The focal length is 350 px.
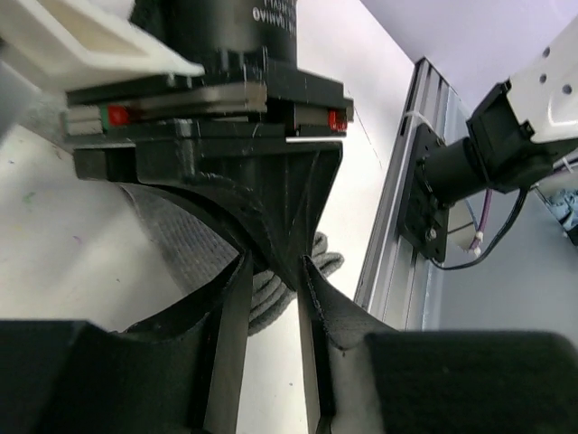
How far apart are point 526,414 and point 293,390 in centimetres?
21.7

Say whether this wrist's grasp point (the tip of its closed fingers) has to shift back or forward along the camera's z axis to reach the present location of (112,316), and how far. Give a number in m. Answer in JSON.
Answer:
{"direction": "forward", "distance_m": 0.030}

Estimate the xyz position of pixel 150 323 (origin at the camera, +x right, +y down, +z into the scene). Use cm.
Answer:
(-3.0, 2.3, 7.7)

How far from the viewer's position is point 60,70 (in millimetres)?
77

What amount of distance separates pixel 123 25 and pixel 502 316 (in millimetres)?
491

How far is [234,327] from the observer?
0.113 metres

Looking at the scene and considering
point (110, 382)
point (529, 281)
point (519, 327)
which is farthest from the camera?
point (529, 281)

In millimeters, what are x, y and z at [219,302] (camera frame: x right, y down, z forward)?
(-18, 22, 93)

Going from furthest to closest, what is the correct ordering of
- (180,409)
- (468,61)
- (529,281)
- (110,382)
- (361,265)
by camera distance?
1. (468,61)
2. (529,281)
3. (361,265)
4. (180,409)
5. (110,382)

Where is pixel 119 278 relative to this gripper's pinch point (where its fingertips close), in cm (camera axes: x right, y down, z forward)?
(-8.4, 1.4, 3.9)

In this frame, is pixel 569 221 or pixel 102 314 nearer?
pixel 102 314

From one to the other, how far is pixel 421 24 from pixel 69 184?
57.2cm

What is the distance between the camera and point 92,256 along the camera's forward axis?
0.184m

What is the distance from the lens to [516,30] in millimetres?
522

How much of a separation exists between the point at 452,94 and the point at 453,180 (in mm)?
306

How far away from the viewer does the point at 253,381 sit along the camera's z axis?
21.1cm

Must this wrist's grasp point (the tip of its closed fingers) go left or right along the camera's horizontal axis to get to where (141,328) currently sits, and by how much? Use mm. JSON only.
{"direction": "left", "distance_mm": 25}

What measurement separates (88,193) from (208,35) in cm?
12.7

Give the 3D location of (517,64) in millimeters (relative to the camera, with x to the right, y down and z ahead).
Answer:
(365, -246, 556)

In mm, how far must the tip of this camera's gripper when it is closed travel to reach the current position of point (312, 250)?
37

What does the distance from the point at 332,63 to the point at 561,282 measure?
1.796ft

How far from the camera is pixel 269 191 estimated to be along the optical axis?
12.9 cm

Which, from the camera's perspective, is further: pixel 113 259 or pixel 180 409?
pixel 113 259

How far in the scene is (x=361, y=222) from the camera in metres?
0.331

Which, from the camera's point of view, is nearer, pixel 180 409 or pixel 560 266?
pixel 180 409

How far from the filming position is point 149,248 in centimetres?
20.4

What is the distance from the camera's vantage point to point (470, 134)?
371mm
